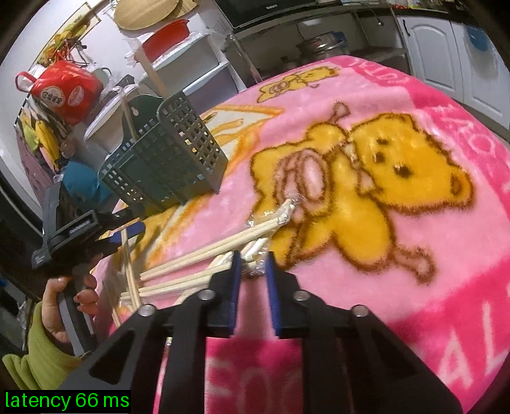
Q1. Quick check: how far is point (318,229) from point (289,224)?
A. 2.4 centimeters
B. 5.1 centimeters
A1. A

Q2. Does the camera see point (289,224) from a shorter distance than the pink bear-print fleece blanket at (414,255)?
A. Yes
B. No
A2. B

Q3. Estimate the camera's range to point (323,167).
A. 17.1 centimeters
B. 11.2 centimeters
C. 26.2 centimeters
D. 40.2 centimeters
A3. A

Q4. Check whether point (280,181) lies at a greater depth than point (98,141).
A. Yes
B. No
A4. B

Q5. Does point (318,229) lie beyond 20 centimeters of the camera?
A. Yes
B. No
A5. B

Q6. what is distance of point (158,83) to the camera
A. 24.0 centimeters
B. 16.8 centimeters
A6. B

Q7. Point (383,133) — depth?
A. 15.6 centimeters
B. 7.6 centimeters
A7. A

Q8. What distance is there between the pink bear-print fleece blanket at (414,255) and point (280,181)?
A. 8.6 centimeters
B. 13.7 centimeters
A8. B

